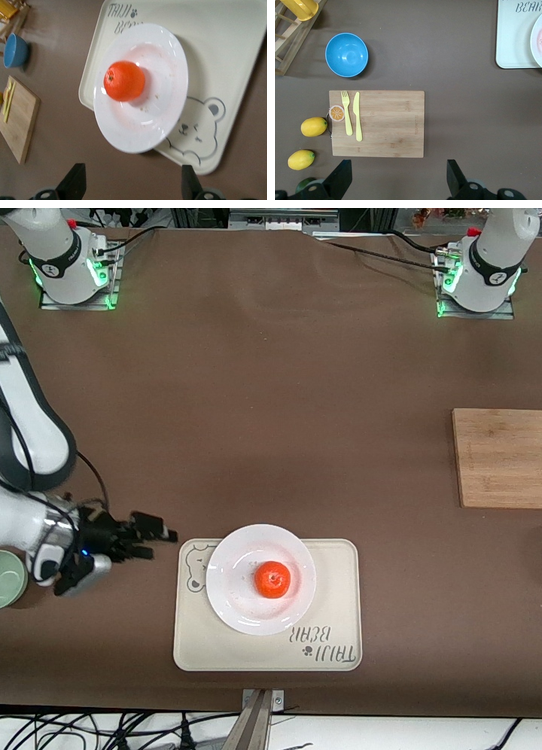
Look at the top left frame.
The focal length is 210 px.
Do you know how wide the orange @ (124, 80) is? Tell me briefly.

The real-world width of the orange @ (124, 80) is close to 7.3 centimetres.

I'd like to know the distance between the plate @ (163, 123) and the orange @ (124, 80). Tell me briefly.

Straight-line distance, the plate @ (163, 123) to the orange @ (124, 80): 9.6 centimetres.

